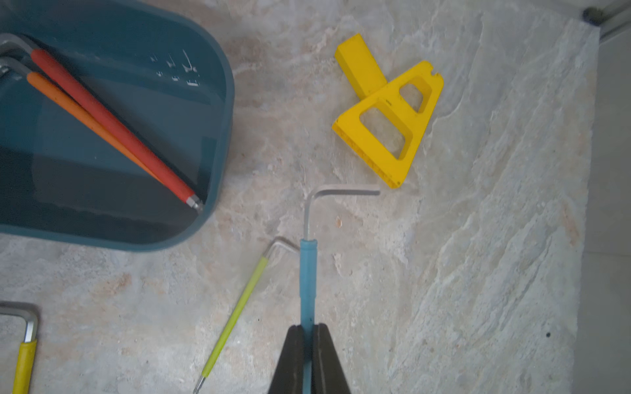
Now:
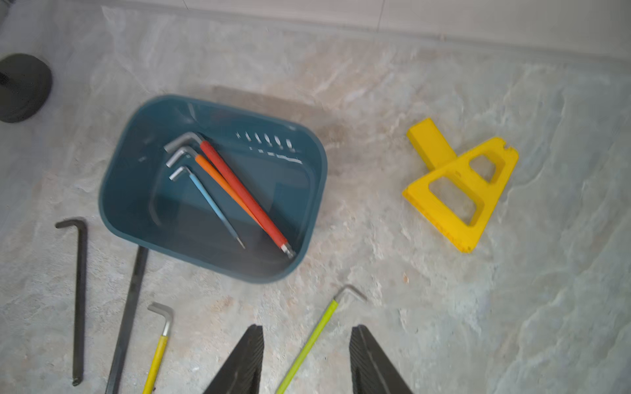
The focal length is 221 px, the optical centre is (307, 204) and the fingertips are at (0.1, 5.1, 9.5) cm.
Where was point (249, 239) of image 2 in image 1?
[144, 196]
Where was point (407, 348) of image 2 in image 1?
[343, 291]
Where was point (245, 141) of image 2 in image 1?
[111, 51]
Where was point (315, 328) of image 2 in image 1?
[244, 291]
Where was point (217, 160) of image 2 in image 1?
[68, 82]
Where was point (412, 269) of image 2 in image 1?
[345, 211]
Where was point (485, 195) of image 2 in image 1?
[413, 126]
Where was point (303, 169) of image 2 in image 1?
[205, 95]
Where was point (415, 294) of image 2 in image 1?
[348, 237]
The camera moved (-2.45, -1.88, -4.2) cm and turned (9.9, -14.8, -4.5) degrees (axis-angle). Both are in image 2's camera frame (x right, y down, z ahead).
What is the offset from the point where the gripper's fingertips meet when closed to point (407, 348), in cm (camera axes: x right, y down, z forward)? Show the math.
In image 1: (343, 291)
Lens distortion: small
Without the rotation = (343, 291) rotated by (-9.9, 14.8, 4.5) degrees = (402, 354)
Parallax in y = 354 - 348 = 6 px, too small to triangulate
Depth: about 24.9 cm
Right of the camera: about 11.3 cm
Down from the camera: about 15.0 cm
From the fingertips = (right, down, depth) - fingertips = (11.3, 15.0, 24.9) - (0.1, 5.1, 9.5) = (11.2, 9.9, 15.4) cm
Between the fingers? no
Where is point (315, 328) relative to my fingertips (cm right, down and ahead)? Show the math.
In image 1: (244, 291)
Lens distortion: small
Without the rotation = (244, 291) rotated by (-9.9, 14.8, 4.5) degrees = (292, 330)
Parallax in x = 292 - 315 = -23 px
Pixels from centre = 292 - 307 = -15 px
Depth = (focal length * move right - pixels from centre * move ahead) / parallax = (221 * (-2.45) - (-15) * (-4.2)) / (-23) = (-541.45 - 63) / (-23) = -604.45 / (-23) = 26.3 cm
Right of the camera: about 1.0 cm
Down from the camera: about 13.7 cm
From the fingertips = (right, down, depth) - fingertips = (1.0, 13.7, 26.3) - (0.1, 5.1, 9.5) = (0.9, 8.6, 16.8) cm
Between the fingers? no
